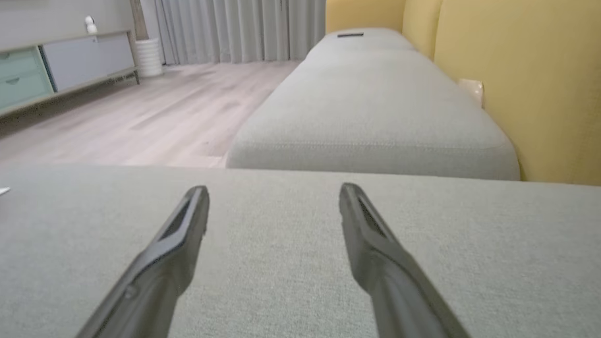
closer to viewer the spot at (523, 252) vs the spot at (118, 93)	The spot at (523, 252).
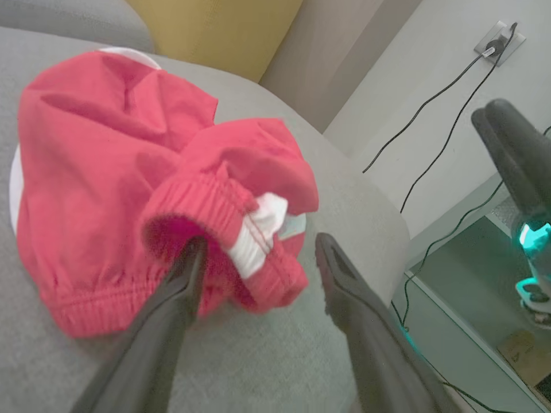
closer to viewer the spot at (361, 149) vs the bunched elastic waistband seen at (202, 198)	The bunched elastic waistband seen at (202, 198).
